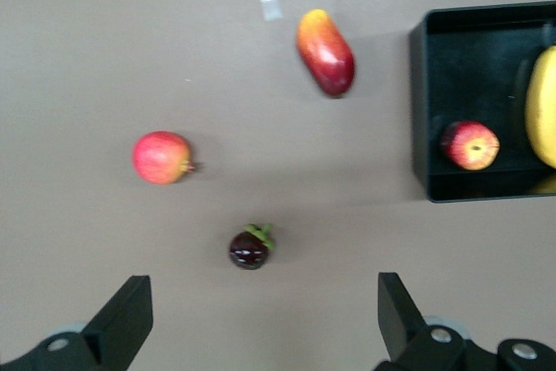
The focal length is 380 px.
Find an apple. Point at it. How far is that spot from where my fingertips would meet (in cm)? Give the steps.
Where the fingertips would meet: pixel (266, 282), depth ≈ 16.4 cm
Apple: pixel (470, 145), depth ≈ 51.5 cm
Forward = object depth - fingertip depth = 51.5 - 16.4 = 35.1 cm
Right of the fingertips ≈ 25.2 cm
Down from the fingertips ≈ -5.1 cm
Total distance = sqrt(forward^2 + right^2 + down^2) = sqrt(35.1^2 + 25.2^2 + (-5.1)^2) = 43.5 cm
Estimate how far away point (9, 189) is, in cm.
60.9
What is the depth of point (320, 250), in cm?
60.7
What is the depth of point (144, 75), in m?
0.574
